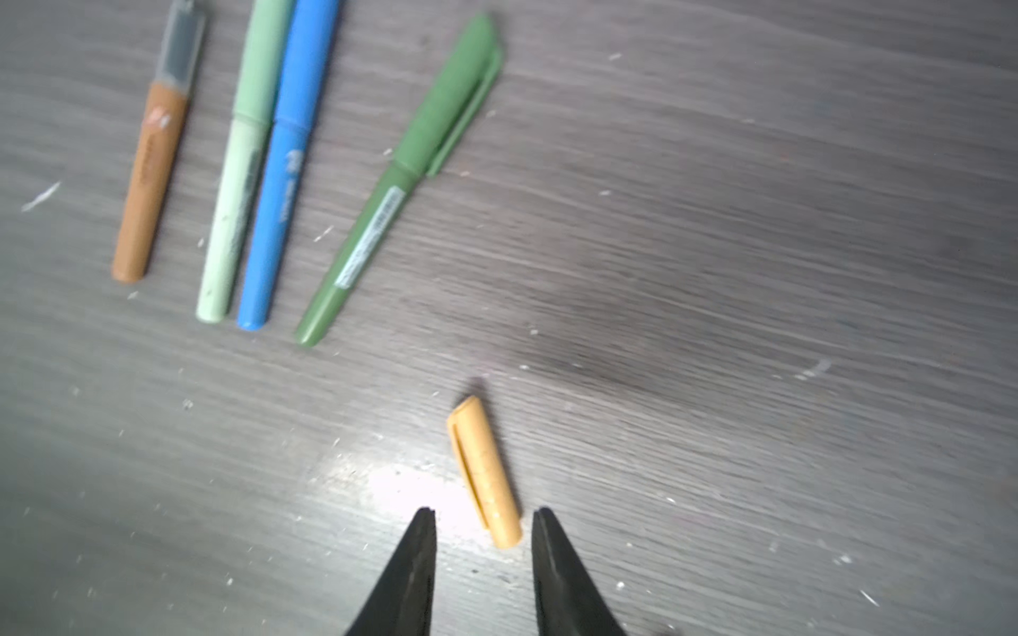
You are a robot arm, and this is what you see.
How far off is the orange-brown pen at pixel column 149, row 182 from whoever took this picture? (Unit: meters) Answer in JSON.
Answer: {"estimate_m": 0.152}
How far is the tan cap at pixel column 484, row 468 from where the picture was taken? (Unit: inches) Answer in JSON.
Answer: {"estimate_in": 5.7}
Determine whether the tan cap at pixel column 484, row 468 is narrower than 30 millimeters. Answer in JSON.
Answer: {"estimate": true}
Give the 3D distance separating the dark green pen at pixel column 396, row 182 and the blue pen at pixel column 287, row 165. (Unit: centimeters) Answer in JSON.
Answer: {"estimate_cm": 4.6}
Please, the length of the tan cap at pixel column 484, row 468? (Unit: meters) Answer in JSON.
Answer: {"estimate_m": 0.060}
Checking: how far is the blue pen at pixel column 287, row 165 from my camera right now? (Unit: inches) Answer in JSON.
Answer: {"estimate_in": 5.6}
